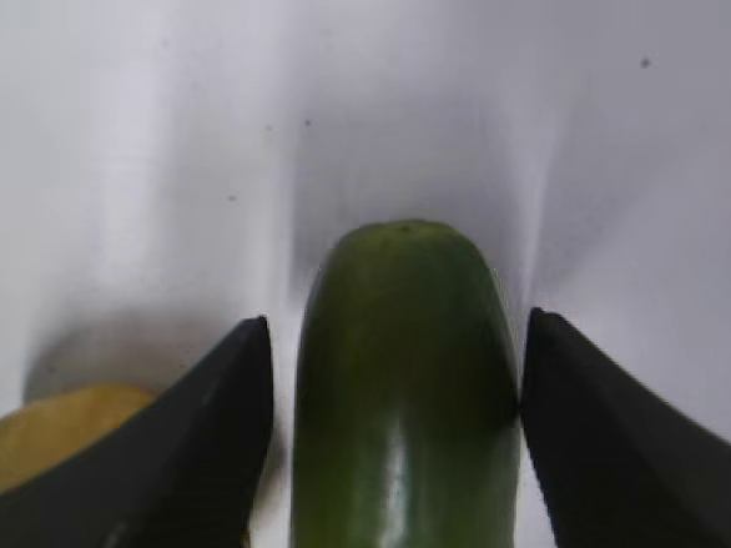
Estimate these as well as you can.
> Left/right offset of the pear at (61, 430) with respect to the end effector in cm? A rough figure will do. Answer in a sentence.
Relative to the jaws, the side-to-side position of the pear at (61, 430) is 7 centimetres to the left.
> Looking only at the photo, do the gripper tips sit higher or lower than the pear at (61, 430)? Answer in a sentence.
The gripper tips are higher in the photo.
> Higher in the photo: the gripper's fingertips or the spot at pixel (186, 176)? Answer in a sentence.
The spot at pixel (186, 176) is higher in the photo.
